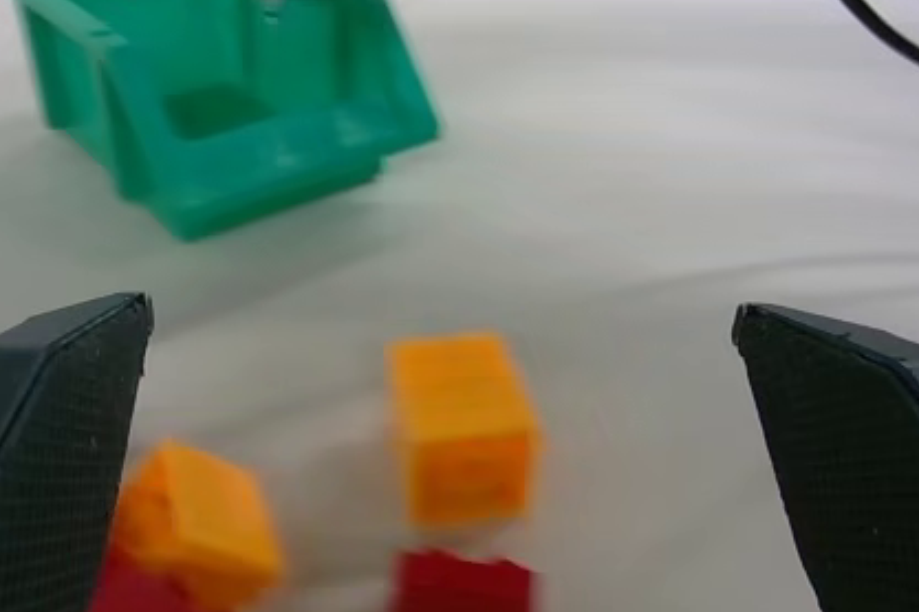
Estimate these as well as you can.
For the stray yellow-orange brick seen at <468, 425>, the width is 3.2 cm.
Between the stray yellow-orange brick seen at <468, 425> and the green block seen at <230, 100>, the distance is 26.5 cm.
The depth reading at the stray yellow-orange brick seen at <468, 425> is 20.3 cm.
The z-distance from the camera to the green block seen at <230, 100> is 42.0 cm.
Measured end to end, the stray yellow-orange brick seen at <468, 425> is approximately 4.7 cm.
